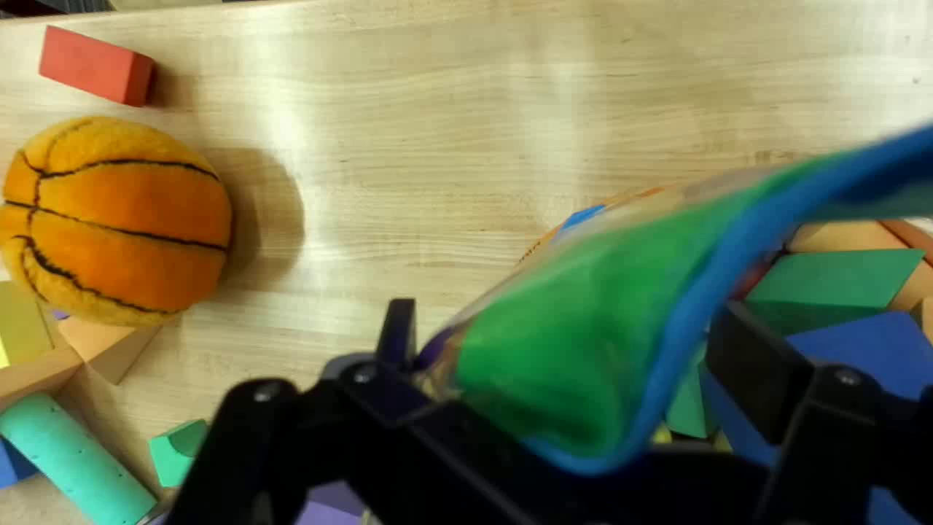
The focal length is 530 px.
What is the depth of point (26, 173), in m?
0.304
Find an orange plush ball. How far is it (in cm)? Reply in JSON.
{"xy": [116, 219], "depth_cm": 30.2}
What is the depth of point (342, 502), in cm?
34.5
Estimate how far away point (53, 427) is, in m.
0.411
